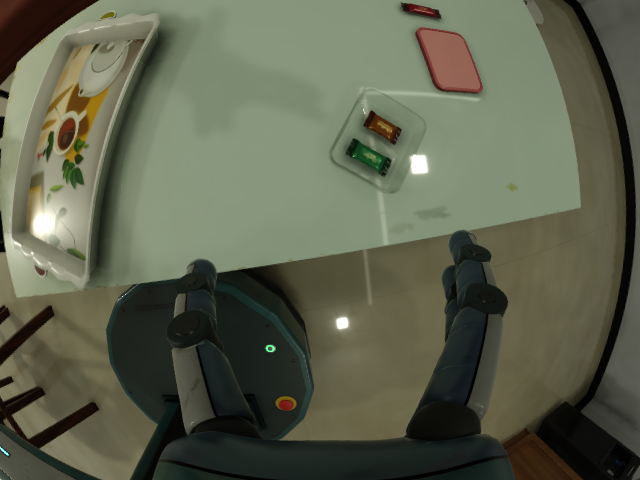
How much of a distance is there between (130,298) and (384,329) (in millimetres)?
711

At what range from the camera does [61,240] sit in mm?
237

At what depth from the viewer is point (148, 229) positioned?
0.257 m

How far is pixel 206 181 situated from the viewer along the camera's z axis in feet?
0.849

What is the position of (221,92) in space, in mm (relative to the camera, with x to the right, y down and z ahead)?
(-113, -170, 247)

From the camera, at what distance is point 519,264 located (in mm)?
804

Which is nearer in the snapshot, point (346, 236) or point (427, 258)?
point (346, 236)

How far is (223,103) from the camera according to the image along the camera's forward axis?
249 millimetres

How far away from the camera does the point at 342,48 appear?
253mm

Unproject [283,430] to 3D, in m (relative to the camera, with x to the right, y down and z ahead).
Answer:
(-0.091, 0.473, 0.511)

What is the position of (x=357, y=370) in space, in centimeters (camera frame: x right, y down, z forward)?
(12.5, 43.6, 77.5)

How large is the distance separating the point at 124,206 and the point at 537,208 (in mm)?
600

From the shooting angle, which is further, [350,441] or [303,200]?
[303,200]

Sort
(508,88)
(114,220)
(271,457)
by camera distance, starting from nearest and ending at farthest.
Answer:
(271,457)
(114,220)
(508,88)

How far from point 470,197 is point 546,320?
3.898 ft

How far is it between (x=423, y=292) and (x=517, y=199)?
1.685 ft

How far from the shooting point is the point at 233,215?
26.7 cm

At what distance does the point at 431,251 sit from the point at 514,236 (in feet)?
1.313

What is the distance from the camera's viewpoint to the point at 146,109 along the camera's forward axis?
23.7cm

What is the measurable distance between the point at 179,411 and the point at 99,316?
0.544 meters

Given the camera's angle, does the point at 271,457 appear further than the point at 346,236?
No

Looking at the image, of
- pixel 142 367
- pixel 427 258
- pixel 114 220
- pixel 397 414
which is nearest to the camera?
pixel 114 220

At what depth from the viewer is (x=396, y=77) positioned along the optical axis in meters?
0.265
